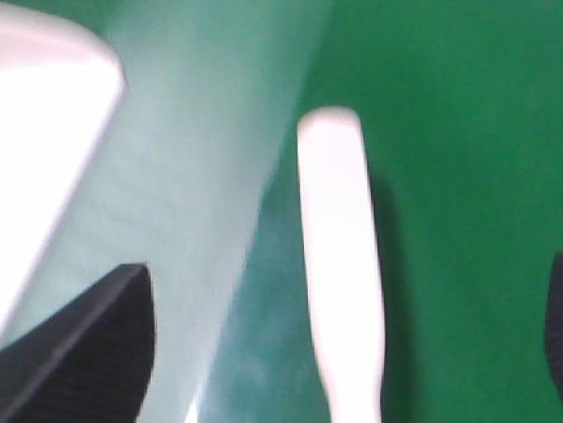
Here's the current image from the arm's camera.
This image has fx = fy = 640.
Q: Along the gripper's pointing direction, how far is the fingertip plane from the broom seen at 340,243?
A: About 19.4 centimeters.
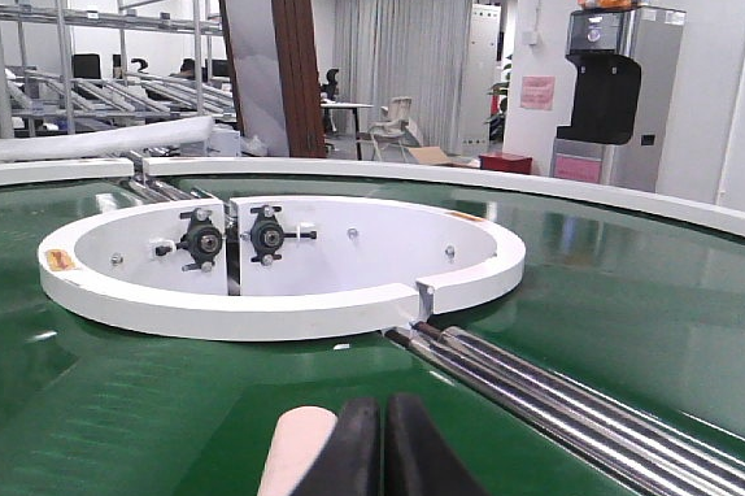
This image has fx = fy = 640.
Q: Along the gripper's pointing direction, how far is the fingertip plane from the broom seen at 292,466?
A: About 18.2 centimeters.
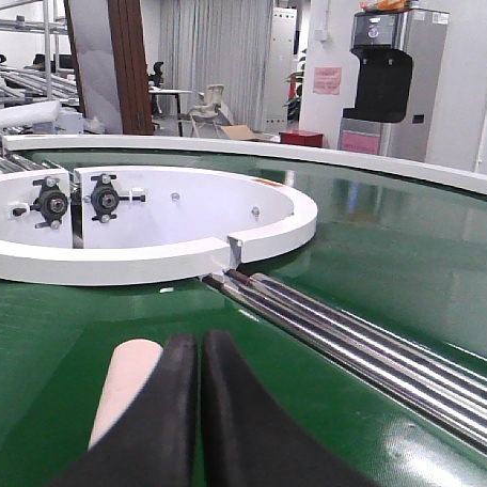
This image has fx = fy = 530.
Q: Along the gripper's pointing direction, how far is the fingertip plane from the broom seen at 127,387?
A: About 18.4 centimeters.
